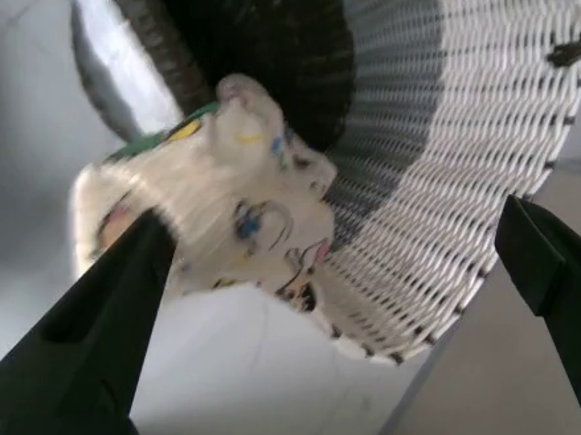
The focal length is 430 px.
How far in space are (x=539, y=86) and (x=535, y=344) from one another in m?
0.680

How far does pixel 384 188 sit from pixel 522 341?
0.620 metres

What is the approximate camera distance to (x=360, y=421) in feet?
3.023

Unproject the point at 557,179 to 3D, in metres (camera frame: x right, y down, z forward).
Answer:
(0.645, -0.093, 1.002)

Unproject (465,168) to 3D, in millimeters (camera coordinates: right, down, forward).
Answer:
(160, -45, 385)

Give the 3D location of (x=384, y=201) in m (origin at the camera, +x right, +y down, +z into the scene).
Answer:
(0.098, -0.016, 0.444)

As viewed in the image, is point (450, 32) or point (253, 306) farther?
point (253, 306)

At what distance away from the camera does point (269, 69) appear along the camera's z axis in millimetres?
619

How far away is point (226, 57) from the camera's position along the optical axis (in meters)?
0.611

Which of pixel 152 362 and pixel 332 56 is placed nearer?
pixel 332 56

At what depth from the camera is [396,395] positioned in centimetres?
95.3

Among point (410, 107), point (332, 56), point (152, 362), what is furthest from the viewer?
point (152, 362)

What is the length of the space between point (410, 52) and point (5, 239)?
0.566m

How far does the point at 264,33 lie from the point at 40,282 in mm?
466

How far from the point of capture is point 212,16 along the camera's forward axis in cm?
58.7

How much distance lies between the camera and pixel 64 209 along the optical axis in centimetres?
60.1

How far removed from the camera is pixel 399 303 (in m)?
0.353

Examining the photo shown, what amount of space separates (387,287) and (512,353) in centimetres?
64.9

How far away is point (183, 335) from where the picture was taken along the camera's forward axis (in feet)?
2.332

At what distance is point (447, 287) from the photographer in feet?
1.111

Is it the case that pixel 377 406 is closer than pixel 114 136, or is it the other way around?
pixel 114 136

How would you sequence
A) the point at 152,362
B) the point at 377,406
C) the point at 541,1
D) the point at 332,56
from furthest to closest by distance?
1. the point at 377,406
2. the point at 152,362
3. the point at 332,56
4. the point at 541,1

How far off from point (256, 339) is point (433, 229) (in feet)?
1.575
